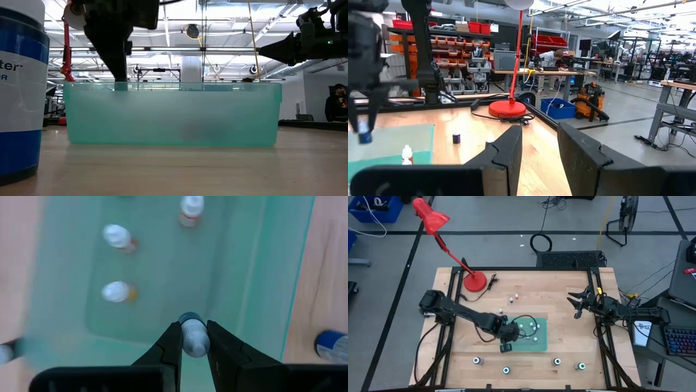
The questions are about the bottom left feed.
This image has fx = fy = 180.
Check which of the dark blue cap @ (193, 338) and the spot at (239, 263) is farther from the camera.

The spot at (239, 263).

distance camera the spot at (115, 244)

15.1 centimeters.

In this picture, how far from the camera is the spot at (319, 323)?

20.2 centimeters.

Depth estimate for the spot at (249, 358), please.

6.0 centimeters.

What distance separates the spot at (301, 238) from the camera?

19.7 centimeters.

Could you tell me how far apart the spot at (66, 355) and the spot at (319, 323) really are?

29.0 centimeters.

